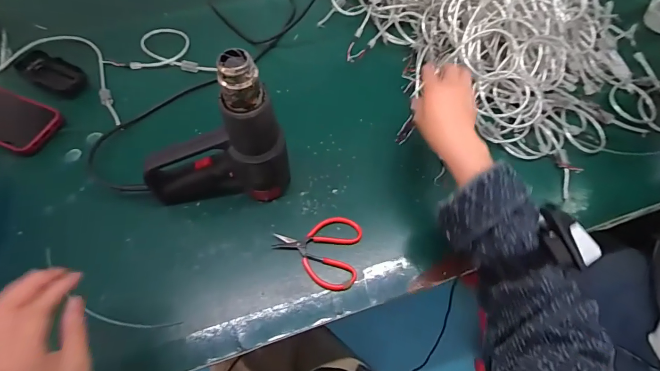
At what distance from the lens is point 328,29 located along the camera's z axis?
0.661 metres

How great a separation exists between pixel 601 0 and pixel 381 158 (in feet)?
1.835

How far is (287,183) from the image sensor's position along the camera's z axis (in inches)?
19.64

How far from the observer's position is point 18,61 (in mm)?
562

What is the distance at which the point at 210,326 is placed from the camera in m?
0.424

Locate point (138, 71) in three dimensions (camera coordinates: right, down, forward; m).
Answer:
(-0.323, -0.193, 0.586)

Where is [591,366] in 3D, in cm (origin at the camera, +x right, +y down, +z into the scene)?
(22.0, 15.3, 29.2)

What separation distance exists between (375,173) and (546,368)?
330mm

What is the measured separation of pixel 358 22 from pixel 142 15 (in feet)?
1.300

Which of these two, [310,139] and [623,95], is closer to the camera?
[310,139]

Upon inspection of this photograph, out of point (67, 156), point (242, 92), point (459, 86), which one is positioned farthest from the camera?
point (67, 156)

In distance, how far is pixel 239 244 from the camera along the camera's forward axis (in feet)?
1.519

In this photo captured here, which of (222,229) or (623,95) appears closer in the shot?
(222,229)

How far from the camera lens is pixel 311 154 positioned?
536mm

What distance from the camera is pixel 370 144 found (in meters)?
0.547

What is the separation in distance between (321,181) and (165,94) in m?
0.301

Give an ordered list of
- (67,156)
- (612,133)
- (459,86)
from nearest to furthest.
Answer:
(459,86) → (67,156) → (612,133)

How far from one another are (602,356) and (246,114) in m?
0.400

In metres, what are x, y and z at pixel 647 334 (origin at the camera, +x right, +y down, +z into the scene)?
(0.520, 0.245, 0.570)

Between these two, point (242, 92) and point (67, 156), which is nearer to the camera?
point (242, 92)

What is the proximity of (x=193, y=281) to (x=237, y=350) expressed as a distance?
0.338ft

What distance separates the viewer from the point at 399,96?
580 mm

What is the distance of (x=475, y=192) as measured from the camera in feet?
1.212
